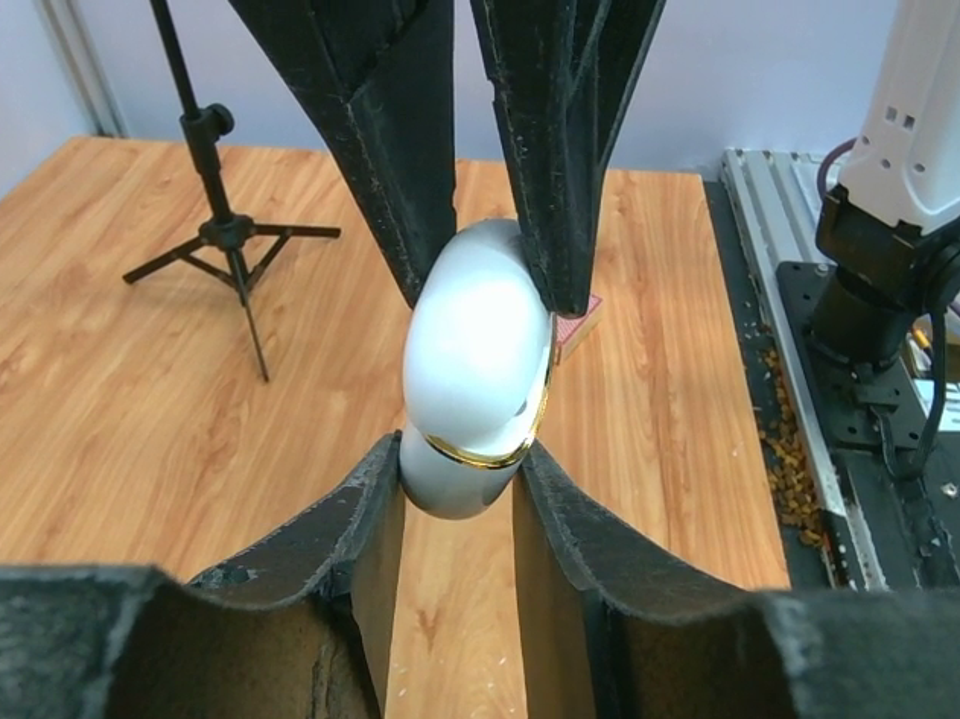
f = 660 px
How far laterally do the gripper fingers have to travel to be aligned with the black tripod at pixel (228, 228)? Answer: 18.2cm left
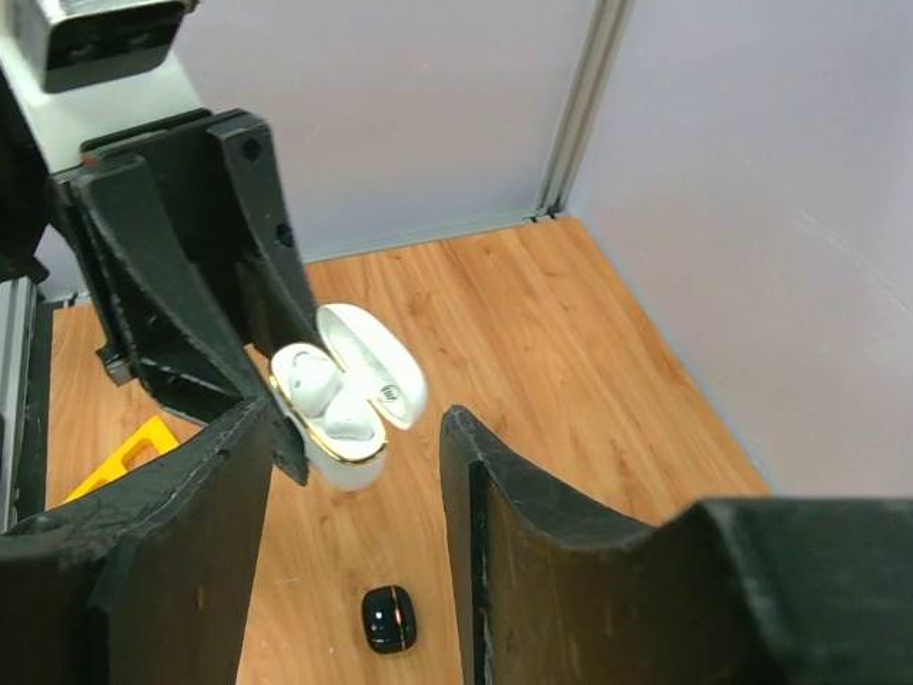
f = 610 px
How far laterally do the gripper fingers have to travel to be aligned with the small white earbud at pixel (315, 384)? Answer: 1.4cm left
